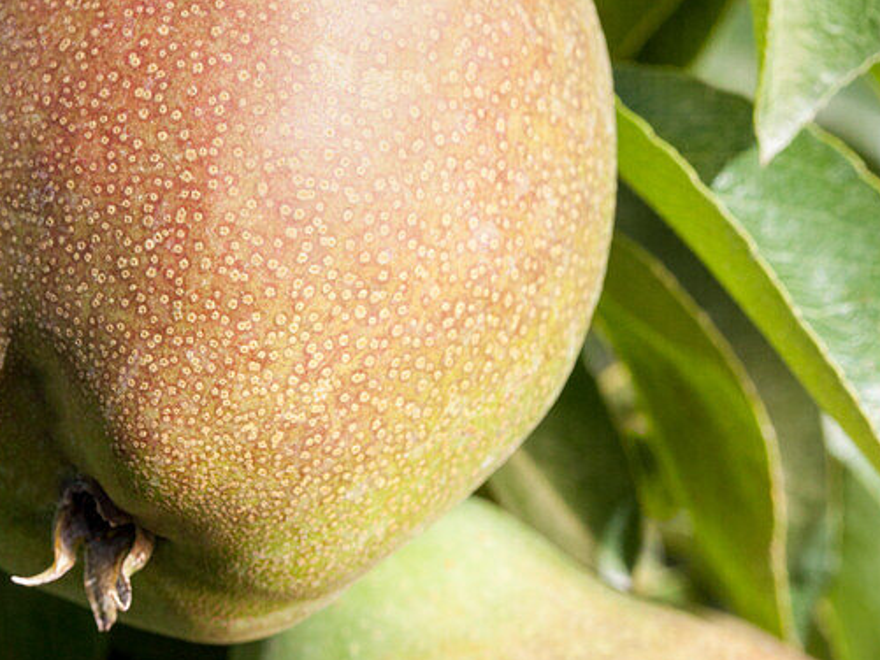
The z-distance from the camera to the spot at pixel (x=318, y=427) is 24 centimeters.
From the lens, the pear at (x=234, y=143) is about 24 centimeters away.
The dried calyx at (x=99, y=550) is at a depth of 25 centimeters.
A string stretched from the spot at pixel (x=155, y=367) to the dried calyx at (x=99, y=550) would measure 2 centimeters.
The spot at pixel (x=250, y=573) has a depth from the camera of 25 centimeters.
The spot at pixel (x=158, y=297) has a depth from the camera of 24 centimeters.
